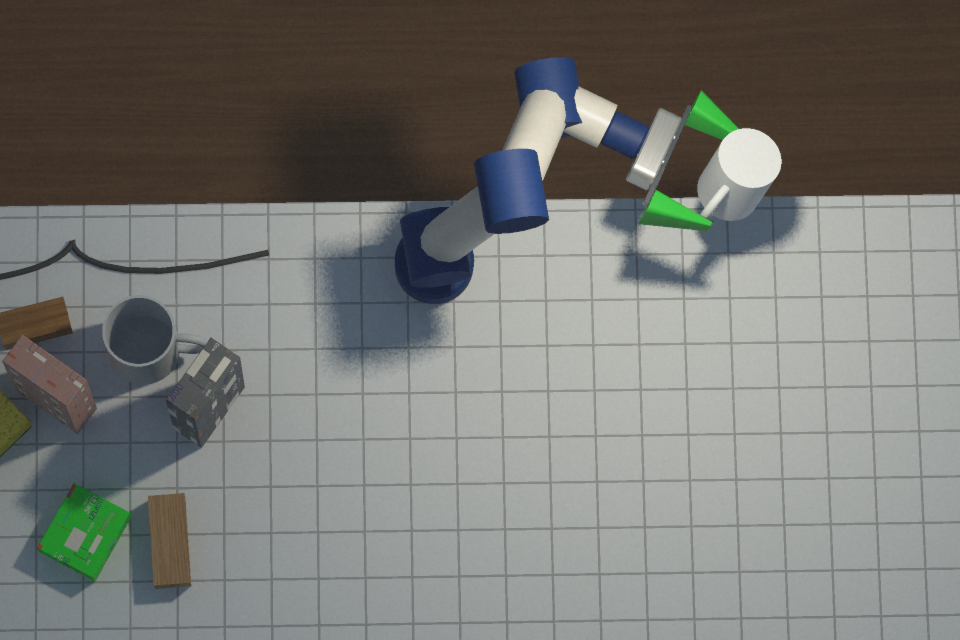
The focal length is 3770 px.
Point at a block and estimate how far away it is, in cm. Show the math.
Location: (35, 322)
Edges: (29, 305), (38, 341)
Size in pixels = √((38 - 29)² + (341 - 305)²) = 37 px
Physical size ≈ 4.4 cm
Distance = focal length · physical size / size in pixels = 3770 · 4.4 / 37 = 448.3 cm
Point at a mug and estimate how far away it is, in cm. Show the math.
Location: (738, 175)
Edges: (713, 215), (764, 134)
Size in pixels = √((764 - 713)² + (215 - 134)²) = 96 px
Physical size ≈ 11.2 cm
Distance = focal length · physical size / size in pixels = 3770 · 11.2 / 96 = 439.8 cm
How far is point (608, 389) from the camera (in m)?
4.313
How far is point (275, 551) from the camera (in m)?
4.262
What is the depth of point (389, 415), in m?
4.299
